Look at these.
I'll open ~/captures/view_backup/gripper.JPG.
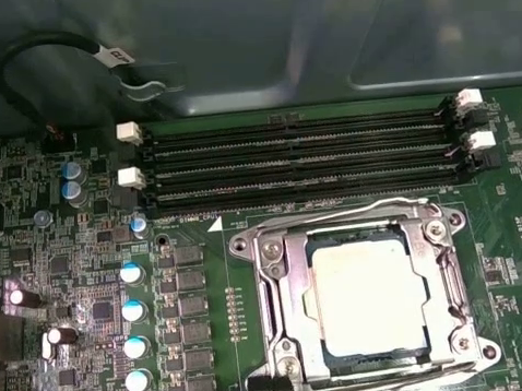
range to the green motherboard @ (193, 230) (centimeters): 18
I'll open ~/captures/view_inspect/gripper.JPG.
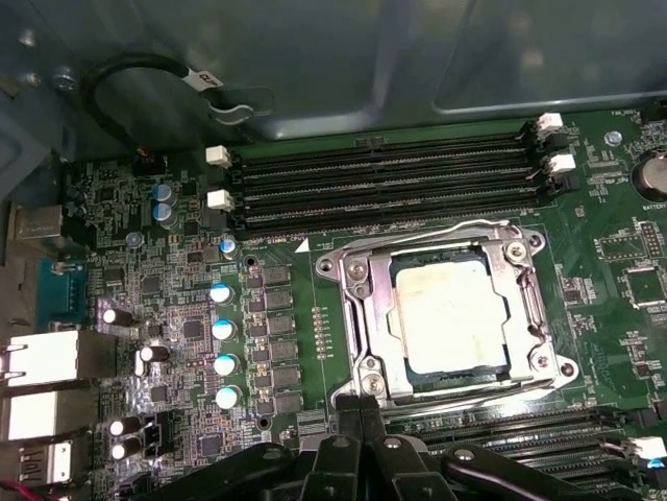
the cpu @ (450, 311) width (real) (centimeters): 4
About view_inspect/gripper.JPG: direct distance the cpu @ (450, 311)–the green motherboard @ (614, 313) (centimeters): 7
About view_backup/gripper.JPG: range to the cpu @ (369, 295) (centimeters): 17
